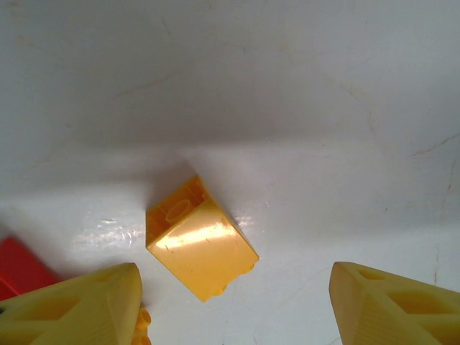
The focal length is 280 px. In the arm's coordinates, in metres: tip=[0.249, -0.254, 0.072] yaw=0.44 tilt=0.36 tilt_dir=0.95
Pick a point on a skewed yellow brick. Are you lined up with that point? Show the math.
Skewed yellow brick: pixel (201, 244)
Where the gripper would land: (217, 243)
Error right in the image ≈ -0.007 m
Error up in the image ≈ 0.000 m
Image right, in the arm's axes = (cos(yaw), sin(yaw)) = (cos(0.44), sin(0.44)) = (0.905, 0.426)
Image up, in the arm's axes = (-sin(yaw), cos(yaw)) = (-0.426, 0.905)
Move = error right × image right + error up × image up = -0.007 × (0.905, 0.426) + 0.000 × (-0.426, 0.905) = (-0.006, -0.003) m
Goal = tip + move = (0.249, -0.254) + (-0.006, -0.003) = (0.243, -0.257) m
Length of the move = √((-0.006)² + (-0.003)²) = 0.007 m
Lined up (within 0.02 m)? 0.007 < 0.02, so yes
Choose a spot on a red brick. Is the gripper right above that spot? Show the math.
Red brick: pixel (21, 267)
Where the gripper would land: (217, 243)
Error right in the image ≈ -0.077 m
Error up in the image ≈ -0.009 m
Image right, in the arm's axes = (cos(yaw), sin(yaw)) = (cos(0.44), sin(0.44)) = (0.905, 0.426)
Image up, in the arm's axes = (-sin(yaw), cos(yaw)) = (-0.426, 0.905)
Move = error right × image right + error up × image up = -0.077 × (0.905, 0.426) + (-0.009) × (-0.426, 0.905) = (-0.066, -0.041) m
Goal = tip + move = (0.249, -0.254) + (-0.066, -0.041) = (0.183, -0.295) m
Length of the move = √((-0.066)² + (-0.041)²) = 0.078 m
Lined up (within 0.02 m)? 0.078 ≥ 0.02, so no
